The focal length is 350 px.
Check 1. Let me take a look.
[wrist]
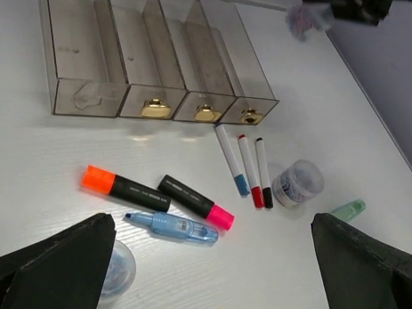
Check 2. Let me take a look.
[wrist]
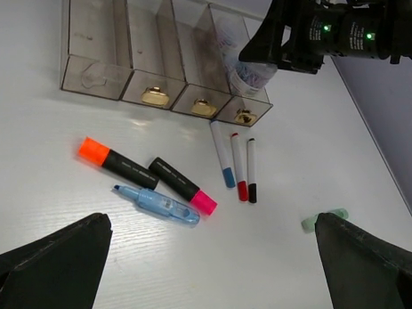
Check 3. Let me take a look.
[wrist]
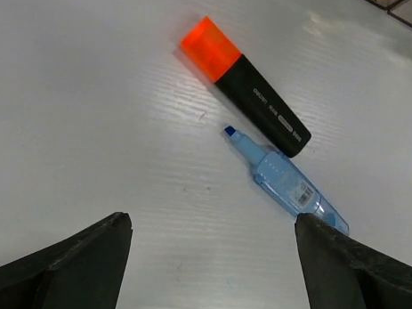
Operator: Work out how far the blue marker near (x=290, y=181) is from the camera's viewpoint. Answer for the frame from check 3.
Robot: Approx. 22.7 cm
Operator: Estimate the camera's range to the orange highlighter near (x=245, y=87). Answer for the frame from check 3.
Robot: Approx. 22.2 cm
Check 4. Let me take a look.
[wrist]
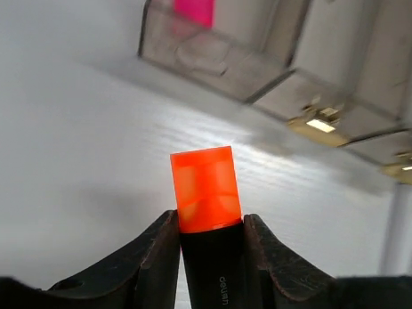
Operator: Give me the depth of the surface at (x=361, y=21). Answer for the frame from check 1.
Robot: Approx. 51.2 cm
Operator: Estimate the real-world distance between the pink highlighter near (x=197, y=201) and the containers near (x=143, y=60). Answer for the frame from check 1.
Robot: Approx. 24.6 cm
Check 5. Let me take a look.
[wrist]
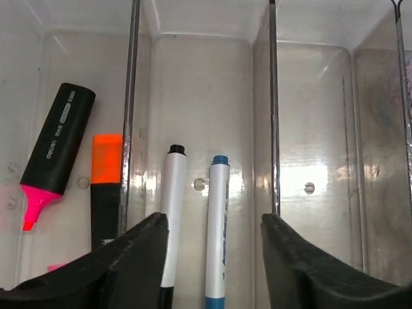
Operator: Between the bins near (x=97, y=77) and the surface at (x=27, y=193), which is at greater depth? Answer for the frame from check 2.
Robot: The bins near (x=97, y=77)
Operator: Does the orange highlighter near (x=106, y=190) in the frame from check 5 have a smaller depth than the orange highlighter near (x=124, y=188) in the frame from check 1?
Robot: Yes
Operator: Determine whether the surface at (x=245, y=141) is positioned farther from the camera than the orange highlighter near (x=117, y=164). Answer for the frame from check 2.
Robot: Yes
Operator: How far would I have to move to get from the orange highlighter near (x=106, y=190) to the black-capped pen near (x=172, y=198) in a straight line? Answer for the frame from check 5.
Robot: Approx. 4.2 cm
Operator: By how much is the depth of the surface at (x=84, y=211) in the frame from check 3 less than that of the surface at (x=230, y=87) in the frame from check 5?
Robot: 5.4 cm
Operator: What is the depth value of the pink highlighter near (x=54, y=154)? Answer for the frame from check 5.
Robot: Approx. 22.6 cm
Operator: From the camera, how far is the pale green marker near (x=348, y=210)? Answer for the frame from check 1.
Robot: Approx. 56.6 cm
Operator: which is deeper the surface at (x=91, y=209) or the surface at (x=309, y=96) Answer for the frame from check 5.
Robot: The surface at (x=309, y=96)
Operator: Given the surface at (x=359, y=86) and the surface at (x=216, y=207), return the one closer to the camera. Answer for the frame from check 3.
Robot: The surface at (x=216, y=207)
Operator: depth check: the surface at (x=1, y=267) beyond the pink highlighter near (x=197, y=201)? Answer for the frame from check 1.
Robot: No
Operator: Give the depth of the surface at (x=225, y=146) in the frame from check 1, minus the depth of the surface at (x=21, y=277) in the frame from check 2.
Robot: 44.0 cm
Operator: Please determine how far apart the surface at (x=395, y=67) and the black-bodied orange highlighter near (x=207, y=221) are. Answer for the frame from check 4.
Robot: Approx. 18.0 cm
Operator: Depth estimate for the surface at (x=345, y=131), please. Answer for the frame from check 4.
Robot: Approx. 23.2 cm
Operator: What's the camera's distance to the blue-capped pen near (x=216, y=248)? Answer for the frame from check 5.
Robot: Approx. 22.3 cm
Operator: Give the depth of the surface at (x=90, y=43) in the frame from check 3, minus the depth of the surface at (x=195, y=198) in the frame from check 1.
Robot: -22.6 cm
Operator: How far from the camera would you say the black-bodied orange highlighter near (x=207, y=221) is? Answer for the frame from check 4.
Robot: Approx. 12.7 cm
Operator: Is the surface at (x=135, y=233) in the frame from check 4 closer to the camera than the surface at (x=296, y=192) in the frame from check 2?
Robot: Yes
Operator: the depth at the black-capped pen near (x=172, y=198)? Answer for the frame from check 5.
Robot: Approx. 22.8 cm
